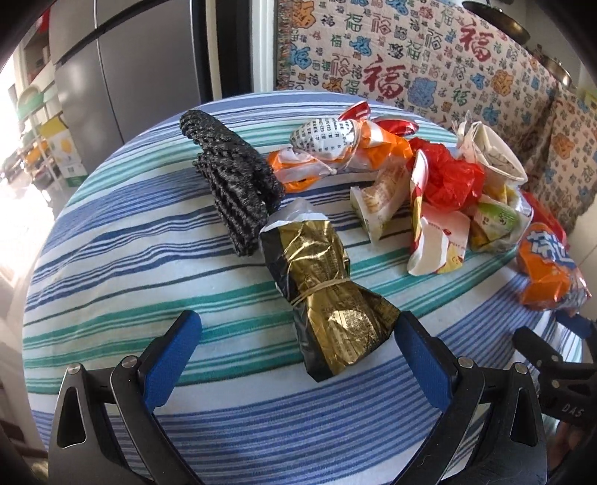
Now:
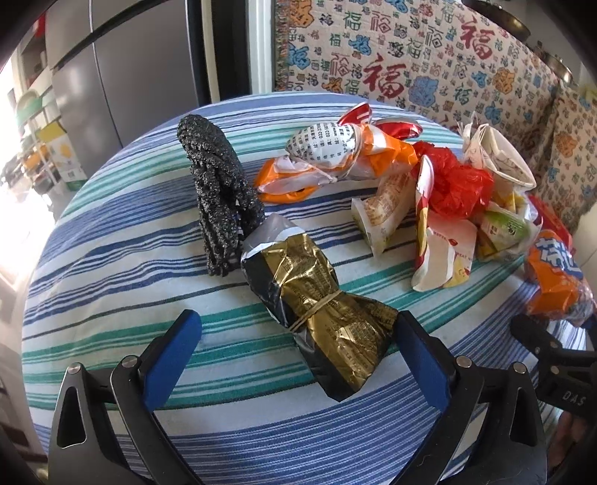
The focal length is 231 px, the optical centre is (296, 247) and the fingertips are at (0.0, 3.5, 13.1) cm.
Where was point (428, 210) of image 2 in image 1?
[423, 201]
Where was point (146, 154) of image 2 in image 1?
[151, 147]
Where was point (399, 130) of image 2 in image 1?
[396, 127]
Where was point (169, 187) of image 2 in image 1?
[175, 178]
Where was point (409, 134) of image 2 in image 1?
[406, 131]
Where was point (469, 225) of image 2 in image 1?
[462, 217]
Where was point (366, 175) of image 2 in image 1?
[364, 168]
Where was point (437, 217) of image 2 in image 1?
[432, 209]
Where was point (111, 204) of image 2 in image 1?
[117, 193]
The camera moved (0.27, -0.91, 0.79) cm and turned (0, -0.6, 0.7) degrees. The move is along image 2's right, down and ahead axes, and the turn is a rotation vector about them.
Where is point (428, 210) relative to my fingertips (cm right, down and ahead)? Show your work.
Same point in image 1: (423, 201)
Lens distortion: too large to triangulate
Depth ~ 14.3 cm
Right of the camera ~ 9.4 cm
Down from the camera ~ -2.6 cm
Offset = (right, down, depth) - fingertips = (9.4, -2.6, 14.3) - (0.0, 3.5, 13.1) = (9.4, -6.1, 1.2) cm
Would closing now pinch that exact spot? no
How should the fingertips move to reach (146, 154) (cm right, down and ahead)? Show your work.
Same point in image 1: (151, 147)
Lens distortion: too large to triangulate
Depth ~ 20.4 cm
Right of the camera ~ -17.0 cm
Down from the camera ~ -10.5 cm
Offset = (right, down, depth) - fingertips = (-17.0, -10.5, 20.4) - (0.0, 3.5, 13.1) = (-17.0, -14.0, 7.3) cm
Would closing now pinch that exact spot? no
